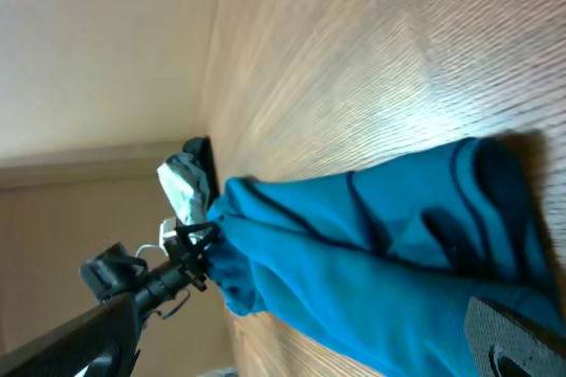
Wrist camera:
How far does the shirt at <398, 251> sit to either side of the jaws?
A) 1.9in to the left
B) 1.9in to the right
B)
Project the fingertip-to-shirt at <398, 251> vector onto the approach axis: how long is it?
A) 1.9in
B) 3.3in
C) 1.1in
B)
